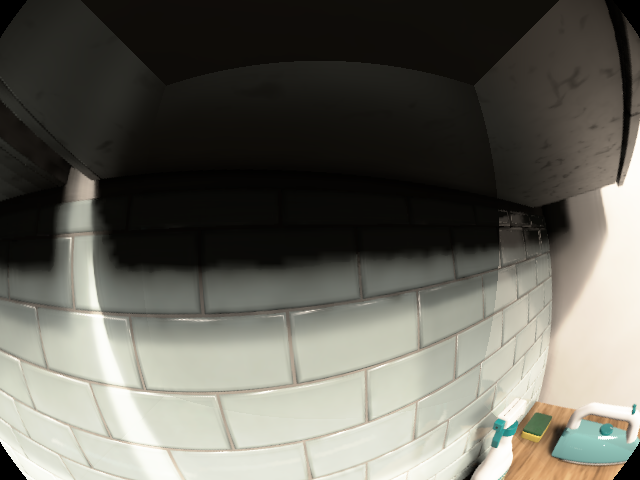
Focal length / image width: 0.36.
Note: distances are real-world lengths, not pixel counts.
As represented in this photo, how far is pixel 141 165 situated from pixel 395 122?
218 millimetres

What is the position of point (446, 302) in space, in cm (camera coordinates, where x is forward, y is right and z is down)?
(25.9, 16.5, 8.2)

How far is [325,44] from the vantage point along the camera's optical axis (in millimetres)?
79

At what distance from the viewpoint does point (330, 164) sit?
0.21 metres

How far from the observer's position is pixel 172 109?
103mm

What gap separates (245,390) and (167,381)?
7.5 centimetres

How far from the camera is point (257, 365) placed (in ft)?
0.59

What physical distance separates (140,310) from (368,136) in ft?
0.81

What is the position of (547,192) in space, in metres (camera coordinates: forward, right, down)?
(0.299, 0.476, -0.099)

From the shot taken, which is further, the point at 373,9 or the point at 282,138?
the point at 282,138

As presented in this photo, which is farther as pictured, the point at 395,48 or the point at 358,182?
the point at 358,182

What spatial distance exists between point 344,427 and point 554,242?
0.77m

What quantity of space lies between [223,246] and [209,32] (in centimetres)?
16.2

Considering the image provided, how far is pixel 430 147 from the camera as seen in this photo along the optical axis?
0.18m

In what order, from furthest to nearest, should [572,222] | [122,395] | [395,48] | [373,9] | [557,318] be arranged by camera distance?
[557,318] → [572,222] → [122,395] → [395,48] → [373,9]

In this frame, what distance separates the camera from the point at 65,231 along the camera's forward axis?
12.9cm

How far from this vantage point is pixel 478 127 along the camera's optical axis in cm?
14.1

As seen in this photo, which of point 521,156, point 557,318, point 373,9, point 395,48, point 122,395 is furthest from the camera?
point 557,318

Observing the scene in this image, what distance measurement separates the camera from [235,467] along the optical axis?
0.477ft

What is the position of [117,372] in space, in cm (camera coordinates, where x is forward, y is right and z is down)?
(13.0, -19.4, 12.7)

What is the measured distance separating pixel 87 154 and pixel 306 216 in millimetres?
215

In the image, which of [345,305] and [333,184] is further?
[333,184]

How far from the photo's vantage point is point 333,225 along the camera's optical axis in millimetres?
226
